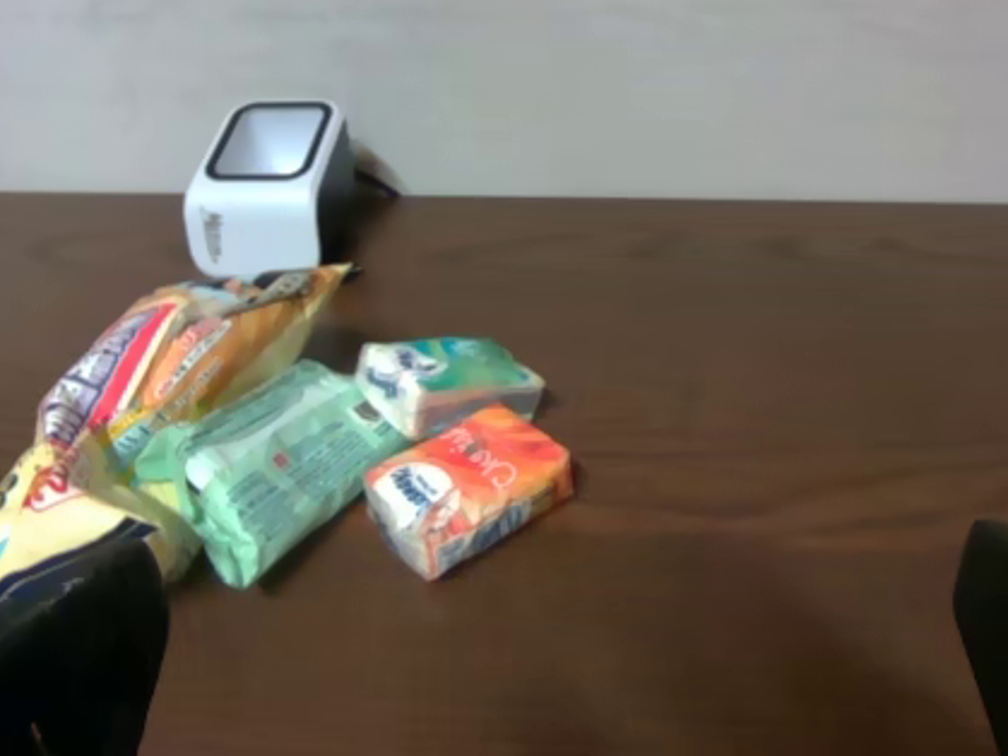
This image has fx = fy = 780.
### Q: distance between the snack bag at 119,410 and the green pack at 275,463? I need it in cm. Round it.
7

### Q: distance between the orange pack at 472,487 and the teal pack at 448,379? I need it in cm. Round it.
6

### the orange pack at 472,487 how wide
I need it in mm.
50

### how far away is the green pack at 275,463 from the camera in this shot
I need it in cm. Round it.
31

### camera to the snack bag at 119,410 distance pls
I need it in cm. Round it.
31

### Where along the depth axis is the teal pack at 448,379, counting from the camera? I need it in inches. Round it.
13

